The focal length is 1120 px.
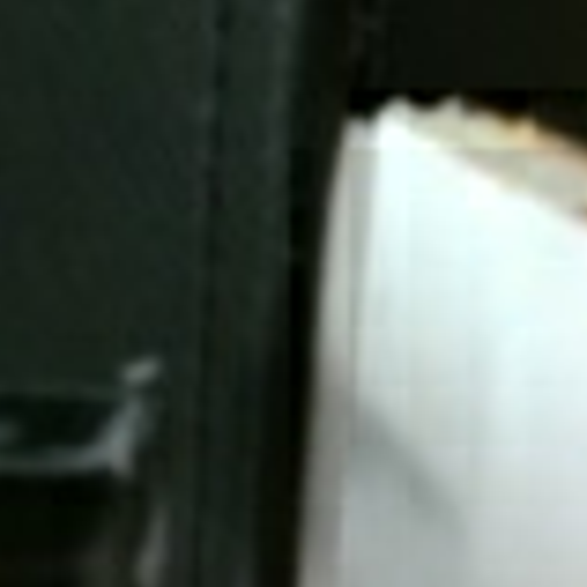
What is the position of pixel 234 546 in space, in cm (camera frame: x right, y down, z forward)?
(-0.4, 1.7, 7.6)

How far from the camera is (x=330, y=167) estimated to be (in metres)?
0.07

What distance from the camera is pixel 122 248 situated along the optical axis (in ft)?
0.26

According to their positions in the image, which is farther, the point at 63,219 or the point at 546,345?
the point at 63,219

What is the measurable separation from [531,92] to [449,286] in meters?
0.02

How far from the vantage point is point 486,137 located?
6.5 centimetres

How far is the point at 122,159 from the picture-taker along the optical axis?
0.07 m

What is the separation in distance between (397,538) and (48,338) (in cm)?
3.4

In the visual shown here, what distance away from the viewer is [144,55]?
0.234 feet

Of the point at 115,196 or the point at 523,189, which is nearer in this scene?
the point at 523,189

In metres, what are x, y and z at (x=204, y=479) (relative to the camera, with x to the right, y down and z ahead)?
(-0.006, 0.013, 0.076)

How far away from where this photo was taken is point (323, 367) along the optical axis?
0.07 meters

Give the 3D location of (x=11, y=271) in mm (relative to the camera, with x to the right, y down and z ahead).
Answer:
(-22, -2, 89)

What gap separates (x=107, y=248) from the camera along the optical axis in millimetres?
79

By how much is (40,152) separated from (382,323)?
0.03 m

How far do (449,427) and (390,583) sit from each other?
0.48 inches

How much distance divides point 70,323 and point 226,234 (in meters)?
0.02

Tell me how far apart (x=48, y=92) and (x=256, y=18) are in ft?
0.07

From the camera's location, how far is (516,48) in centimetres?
7.4

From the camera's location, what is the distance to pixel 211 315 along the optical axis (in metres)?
0.07

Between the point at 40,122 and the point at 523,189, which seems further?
the point at 40,122
